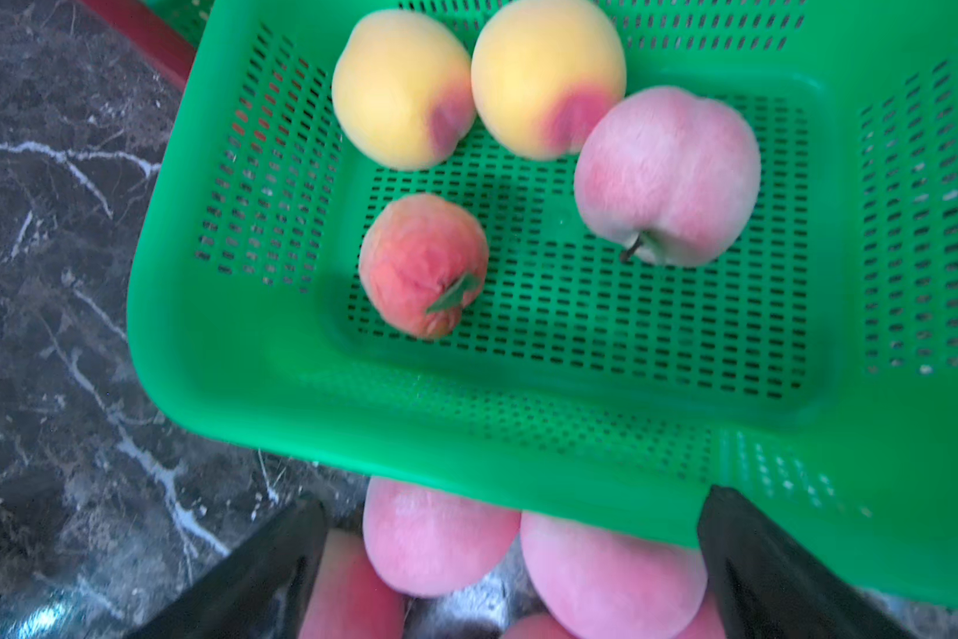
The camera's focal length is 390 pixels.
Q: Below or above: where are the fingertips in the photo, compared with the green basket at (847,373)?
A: In the photo, the fingertips are below the green basket at (847,373).
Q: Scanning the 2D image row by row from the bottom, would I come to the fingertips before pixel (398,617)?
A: No.
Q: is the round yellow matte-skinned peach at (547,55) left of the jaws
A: No.
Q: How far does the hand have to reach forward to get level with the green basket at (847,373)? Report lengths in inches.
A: Close to 3.8 inches.
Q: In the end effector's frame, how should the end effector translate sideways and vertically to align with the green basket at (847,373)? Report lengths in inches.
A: It's 6.5 inches to the right and 1.5 inches down.
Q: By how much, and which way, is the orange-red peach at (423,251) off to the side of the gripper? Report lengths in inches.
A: It's 1.8 inches to the left.
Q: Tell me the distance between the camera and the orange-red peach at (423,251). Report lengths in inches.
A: Depth: 7.3 inches.
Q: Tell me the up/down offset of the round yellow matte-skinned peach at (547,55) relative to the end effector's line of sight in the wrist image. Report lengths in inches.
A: Jog 3.8 inches up.
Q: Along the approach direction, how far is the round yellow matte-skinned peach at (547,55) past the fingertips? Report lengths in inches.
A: 6.0 inches forward.
